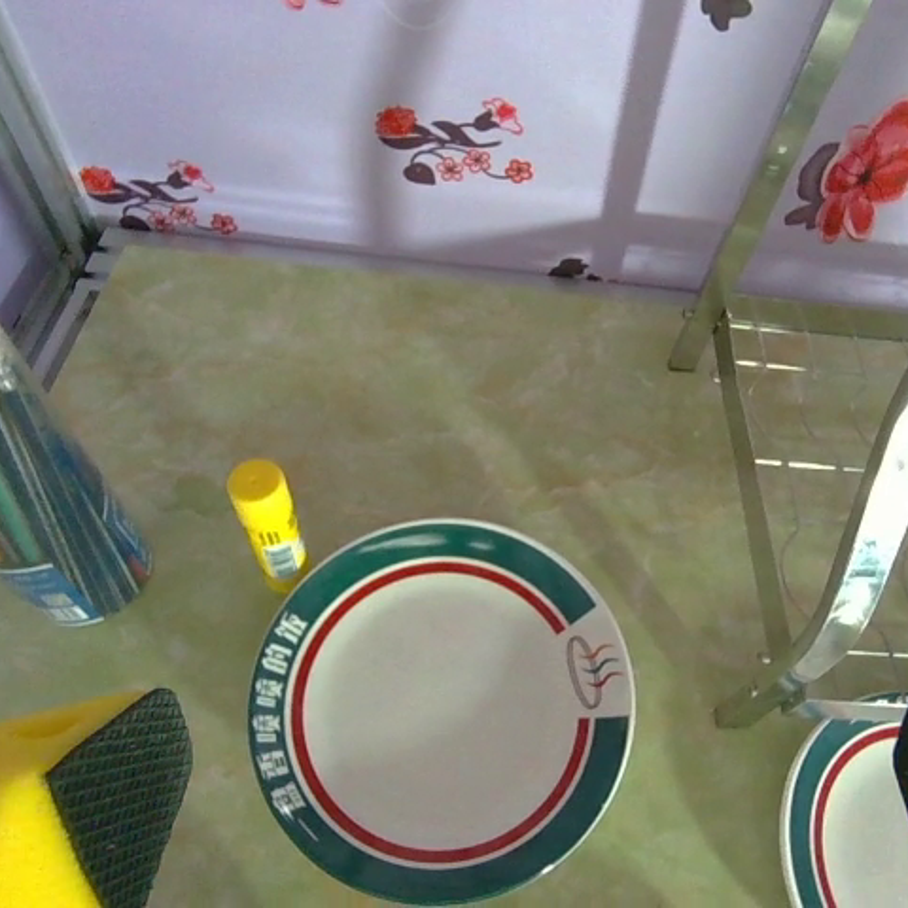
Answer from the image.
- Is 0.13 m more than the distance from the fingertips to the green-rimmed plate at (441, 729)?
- Nope.
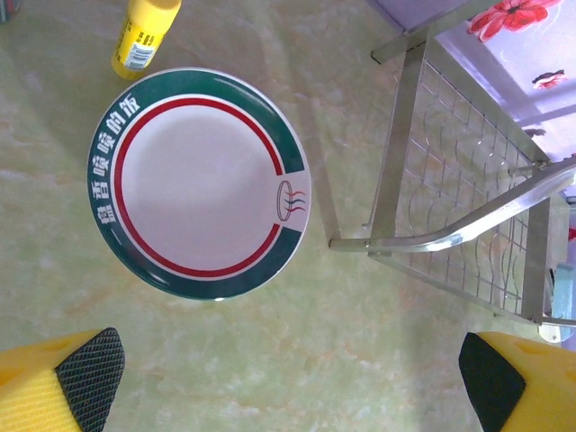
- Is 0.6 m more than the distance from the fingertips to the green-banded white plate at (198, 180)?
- Yep.
